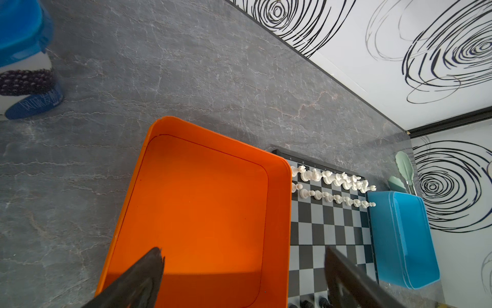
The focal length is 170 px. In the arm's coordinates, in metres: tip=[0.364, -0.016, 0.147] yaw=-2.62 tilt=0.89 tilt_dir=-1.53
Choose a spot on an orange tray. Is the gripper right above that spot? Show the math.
Orange tray: at (202, 186)
Where the gripper would land: (186, 232)
Offset right in the image ≈ 0.015 m
Offset up in the image ≈ 0.052 m
Image right, in the arm's axes = (cos(yaw), sin(yaw)) = (cos(-2.62), sin(-2.62)) = (-0.867, -0.498)
Image up, in the arm's axes = (-sin(yaw), cos(yaw)) = (0.498, -0.867)
Move = offset right × image right + offset up × image up = 0.015 × (-0.867, -0.498) + 0.052 × (0.498, -0.867) = (0.013, -0.053) m
Target = tip + move = (0.364, -0.016) + (0.013, -0.053) = (0.377, -0.069) m
Distance to move = √(0.013² + (-0.053)²) = 0.055 m
Lined up (within 0.02 m)? 0.055 ≥ 0.02, so no
